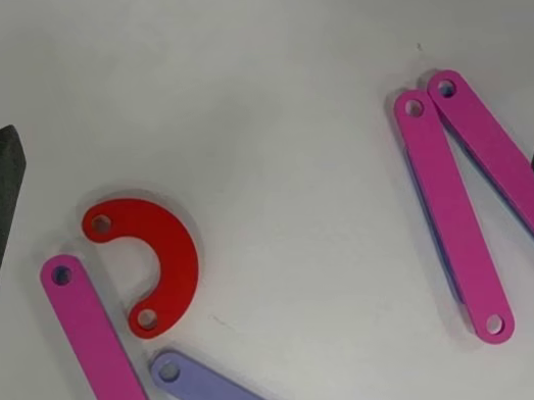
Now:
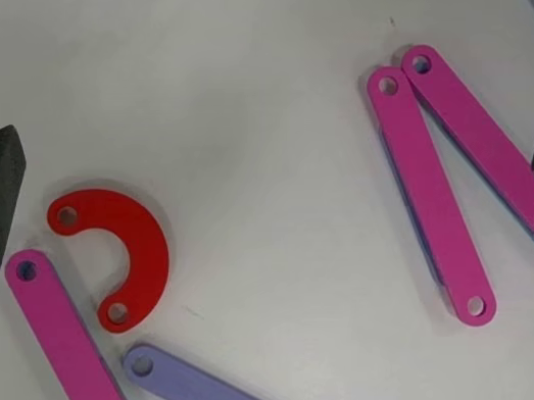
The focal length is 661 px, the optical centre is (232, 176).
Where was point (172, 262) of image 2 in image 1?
[201, 272]
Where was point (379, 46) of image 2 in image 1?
[405, 70]
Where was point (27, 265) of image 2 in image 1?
[61, 270]
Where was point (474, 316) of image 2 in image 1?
[492, 334]
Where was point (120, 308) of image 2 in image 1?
[150, 315]
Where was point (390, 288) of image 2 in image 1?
[411, 304]
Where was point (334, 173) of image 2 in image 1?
[359, 191]
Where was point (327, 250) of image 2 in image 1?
[351, 265]
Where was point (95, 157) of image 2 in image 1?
[130, 168]
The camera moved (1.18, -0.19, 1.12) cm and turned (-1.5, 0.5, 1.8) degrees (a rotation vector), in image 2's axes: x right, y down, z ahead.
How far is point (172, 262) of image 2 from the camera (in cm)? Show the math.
Same point in image 1: (201, 272)
Lens distortion: small
Without the rotation = (201, 272) rotated by (1.5, -0.5, -1.8) degrees = (198, 255)
Shift in x = 198 - 172 = 26 px
Pixels from centre = 198 - 232 = -34 px
Depth = (focal length * move right - pixels from centre * move ahead) / shift = (661 * 1.18 - (-34) * 1.12) / 26 = (779.98 - (-38.08)) / 26 = 818.06 / 26 = 31.5 cm
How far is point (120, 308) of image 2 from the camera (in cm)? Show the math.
Same point in image 1: (150, 315)
Lens distortion: small
Without the rotation = (150, 315) rotated by (1.5, -0.5, -1.8) degrees = (149, 300)
Shift in x = 149 - 120 = 29 px
Pixels from centre = 149 - 232 = -83 px
Depth = (focal length * move right - pixels from centre * move ahead) / shift = (661 * 1.18 - (-83) * 1.12) / 29 = (779.98 - (-92.96)) / 29 = 872.94 / 29 = 30.1 cm
